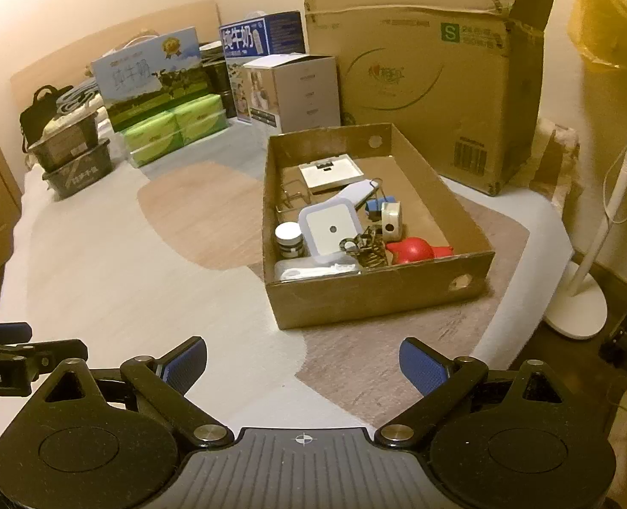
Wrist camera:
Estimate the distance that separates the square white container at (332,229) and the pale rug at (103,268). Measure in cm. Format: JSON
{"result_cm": 34.0}

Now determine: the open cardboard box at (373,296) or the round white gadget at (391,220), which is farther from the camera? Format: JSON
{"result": "round white gadget"}

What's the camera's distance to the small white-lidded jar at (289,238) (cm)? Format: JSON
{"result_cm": 35.0}

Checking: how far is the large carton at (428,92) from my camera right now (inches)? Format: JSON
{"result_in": 16.5}

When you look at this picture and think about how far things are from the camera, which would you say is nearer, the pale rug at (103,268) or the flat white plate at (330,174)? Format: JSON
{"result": "pale rug"}

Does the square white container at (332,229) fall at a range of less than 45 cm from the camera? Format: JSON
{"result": true}

